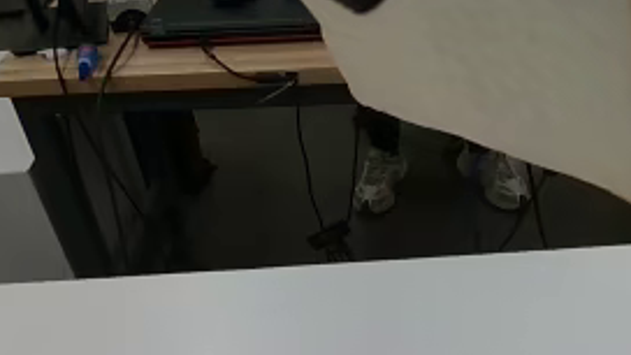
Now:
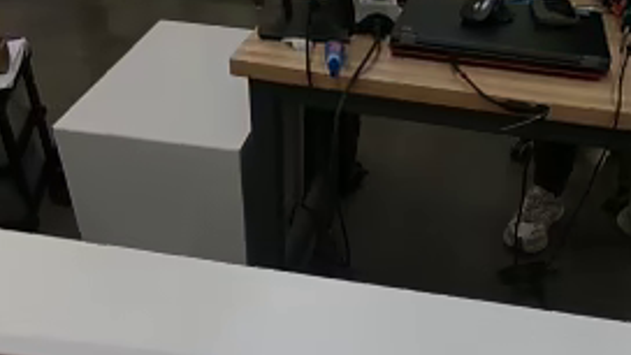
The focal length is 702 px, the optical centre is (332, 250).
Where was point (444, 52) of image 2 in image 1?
[194, 36]
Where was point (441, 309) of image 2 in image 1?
[122, 287]
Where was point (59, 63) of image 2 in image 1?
out of view
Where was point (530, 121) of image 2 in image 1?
[282, 90]
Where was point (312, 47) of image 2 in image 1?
[66, 55]
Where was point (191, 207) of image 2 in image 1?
out of view
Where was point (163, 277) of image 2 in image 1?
out of view
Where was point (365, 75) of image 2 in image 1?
[118, 73]
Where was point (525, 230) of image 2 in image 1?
[370, 193]
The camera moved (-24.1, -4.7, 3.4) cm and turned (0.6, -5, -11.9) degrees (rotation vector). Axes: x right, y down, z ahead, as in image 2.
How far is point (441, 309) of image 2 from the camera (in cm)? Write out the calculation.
Same point in image 1: (122, 287)
Lens distortion: small
Corrected for the turn = (122, 287) rotated by (-0.6, 5, 11.9) degrees = (183, 257)
Disparity in x = 183 − 441 = -258 px
Pixels from centre = 183 − 332 = -149 px
Depth = (focal length × move right − pixels from centre × move ahead) ÷ disparity = (702 × (-24.1) − (-149) × 3.4) ÷ (-258) = (-16918.2 − (-506.6)) ÷ (-258) = -16411.6 ÷ (-258) = 63.6 cm
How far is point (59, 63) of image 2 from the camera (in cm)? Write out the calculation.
Same point in image 1: out of view, so can't triangulate
Depth ≈ 291.8 cm
